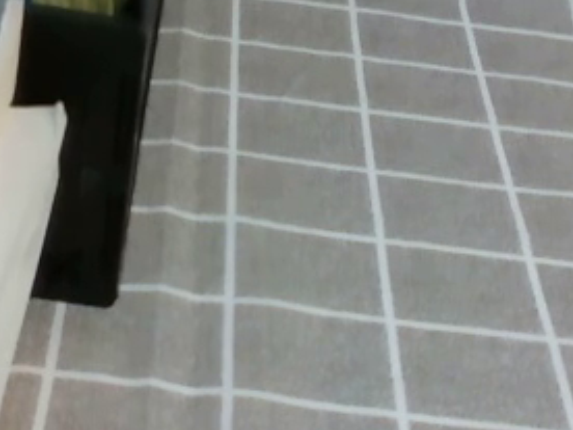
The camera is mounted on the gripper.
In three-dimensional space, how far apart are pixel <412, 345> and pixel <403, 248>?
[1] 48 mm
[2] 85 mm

1

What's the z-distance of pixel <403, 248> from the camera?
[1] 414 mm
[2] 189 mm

1

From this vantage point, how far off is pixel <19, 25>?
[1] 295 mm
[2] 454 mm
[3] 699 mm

1

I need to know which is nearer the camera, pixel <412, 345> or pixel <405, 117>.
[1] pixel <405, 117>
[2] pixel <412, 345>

2

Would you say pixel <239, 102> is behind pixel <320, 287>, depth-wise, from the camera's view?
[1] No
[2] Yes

2

